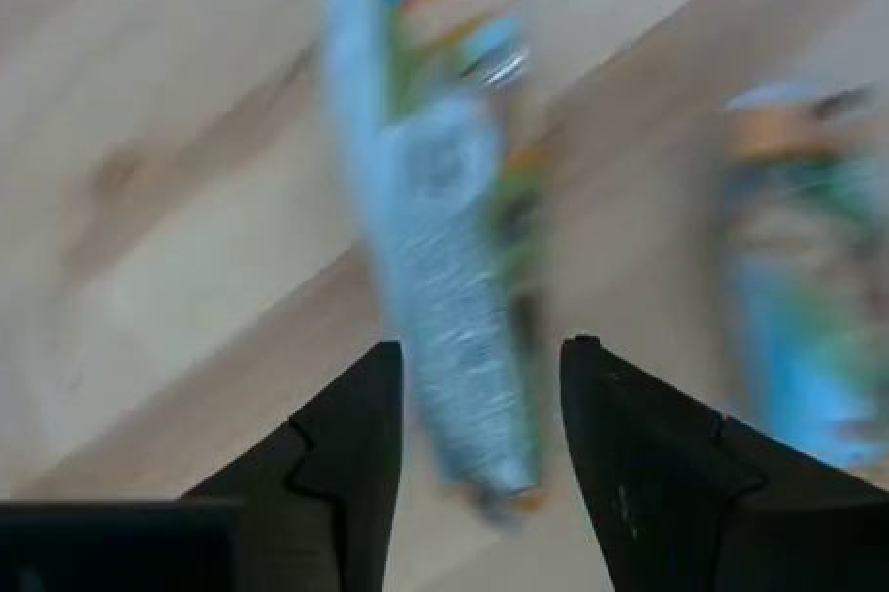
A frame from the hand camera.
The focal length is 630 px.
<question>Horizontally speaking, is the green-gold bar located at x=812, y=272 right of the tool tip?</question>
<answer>Yes.</answer>
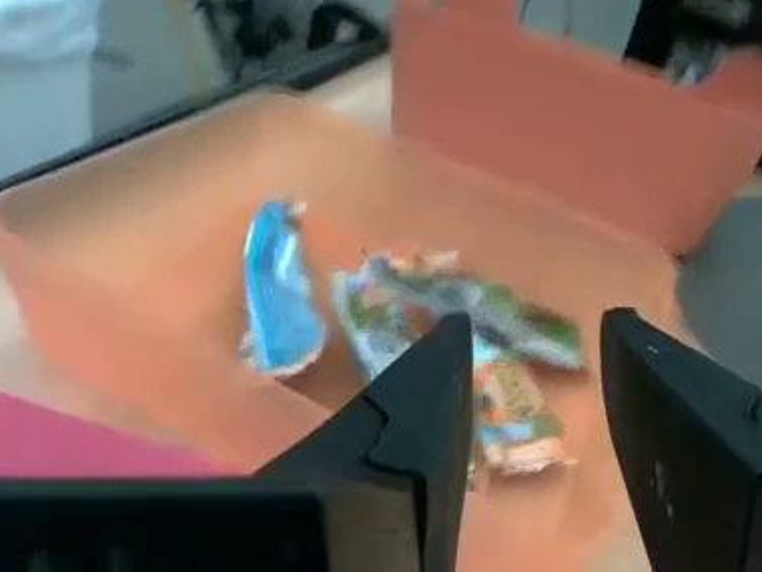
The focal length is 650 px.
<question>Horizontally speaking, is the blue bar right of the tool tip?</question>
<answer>No.</answer>
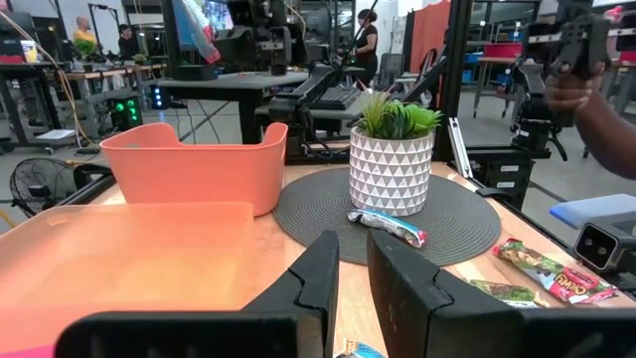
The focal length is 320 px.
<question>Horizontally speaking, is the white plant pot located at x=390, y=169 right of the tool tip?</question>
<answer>Yes.</answer>
